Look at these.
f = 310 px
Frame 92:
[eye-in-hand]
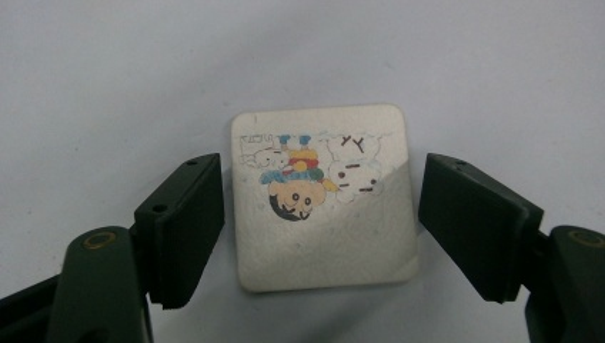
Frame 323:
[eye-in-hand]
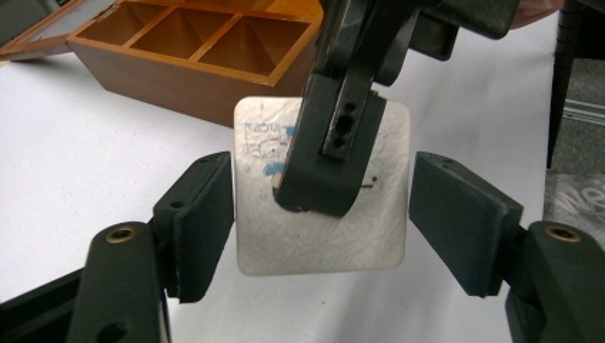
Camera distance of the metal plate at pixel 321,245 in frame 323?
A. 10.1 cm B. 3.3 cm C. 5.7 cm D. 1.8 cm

A

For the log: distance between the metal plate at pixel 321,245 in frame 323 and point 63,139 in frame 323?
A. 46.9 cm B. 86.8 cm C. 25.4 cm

C

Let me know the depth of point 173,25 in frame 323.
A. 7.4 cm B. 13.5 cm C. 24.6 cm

C

